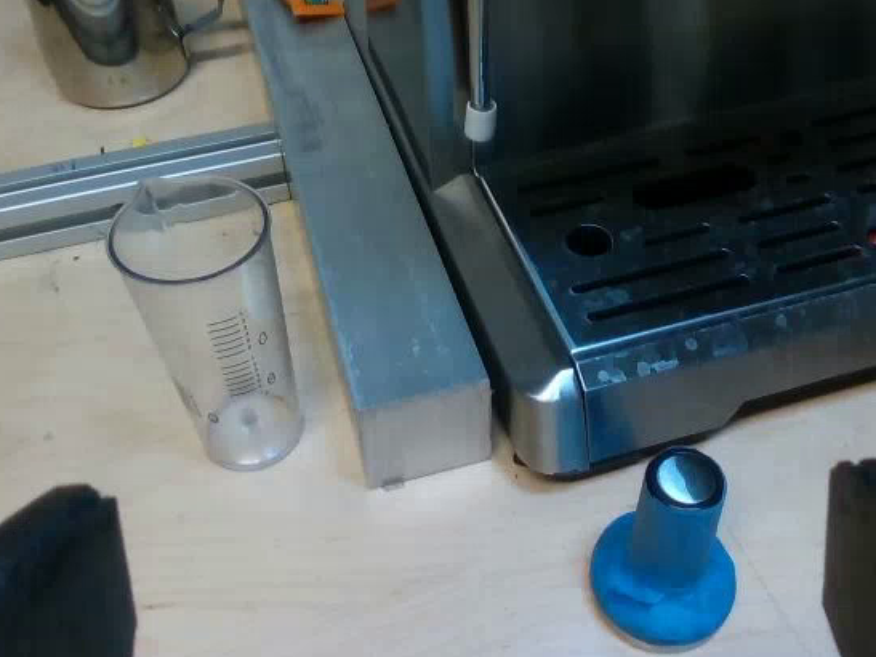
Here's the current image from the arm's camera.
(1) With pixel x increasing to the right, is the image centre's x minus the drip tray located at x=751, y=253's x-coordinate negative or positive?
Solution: Negative.
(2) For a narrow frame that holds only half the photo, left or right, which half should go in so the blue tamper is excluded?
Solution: Left.
